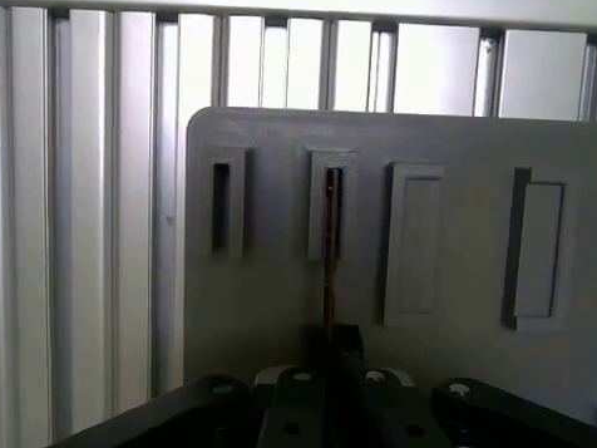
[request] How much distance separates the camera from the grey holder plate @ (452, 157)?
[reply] 17.6 cm
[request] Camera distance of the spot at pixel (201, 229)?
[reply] 17.4 cm
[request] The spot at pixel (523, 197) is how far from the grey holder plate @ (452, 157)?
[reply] 2.9 cm
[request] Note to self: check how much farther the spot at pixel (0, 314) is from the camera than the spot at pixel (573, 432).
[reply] 9.6 cm
